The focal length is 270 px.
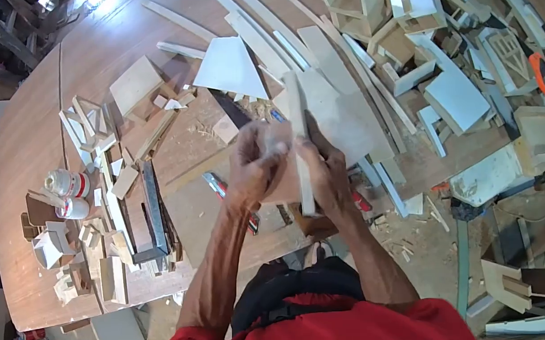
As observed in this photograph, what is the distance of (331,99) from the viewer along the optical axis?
571 mm

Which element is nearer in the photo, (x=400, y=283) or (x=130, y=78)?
(x=400, y=283)

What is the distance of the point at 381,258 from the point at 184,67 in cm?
67.6

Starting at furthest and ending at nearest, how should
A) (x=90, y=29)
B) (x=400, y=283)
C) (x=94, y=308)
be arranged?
(x=90, y=29) → (x=94, y=308) → (x=400, y=283)

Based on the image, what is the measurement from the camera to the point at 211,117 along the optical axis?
2.160ft

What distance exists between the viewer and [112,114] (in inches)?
28.55

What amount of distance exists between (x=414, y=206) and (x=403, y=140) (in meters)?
0.786

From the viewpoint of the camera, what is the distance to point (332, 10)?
21.56 inches

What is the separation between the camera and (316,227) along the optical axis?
552mm

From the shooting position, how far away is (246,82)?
64.5 centimetres

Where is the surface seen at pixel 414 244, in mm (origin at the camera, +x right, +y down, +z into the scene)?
(738, 355, 1229)

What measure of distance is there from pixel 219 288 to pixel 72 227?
647 mm

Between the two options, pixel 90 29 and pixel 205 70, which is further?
pixel 90 29

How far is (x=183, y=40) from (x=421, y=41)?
64.8 centimetres

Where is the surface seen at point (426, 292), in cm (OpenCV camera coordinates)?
(82.2, 59.3, 114.9)

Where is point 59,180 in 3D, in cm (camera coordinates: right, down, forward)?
(-58.2, 1.4, 58.9)

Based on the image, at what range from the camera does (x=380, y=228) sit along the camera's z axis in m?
1.235

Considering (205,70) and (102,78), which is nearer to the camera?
(205,70)

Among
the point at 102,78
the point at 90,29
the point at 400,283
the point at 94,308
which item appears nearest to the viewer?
the point at 400,283

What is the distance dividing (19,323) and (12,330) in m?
1.314

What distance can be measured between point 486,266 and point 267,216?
1386 mm

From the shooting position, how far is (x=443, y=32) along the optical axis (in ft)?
1.731

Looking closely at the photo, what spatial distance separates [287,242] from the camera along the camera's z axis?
57.0 centimetres
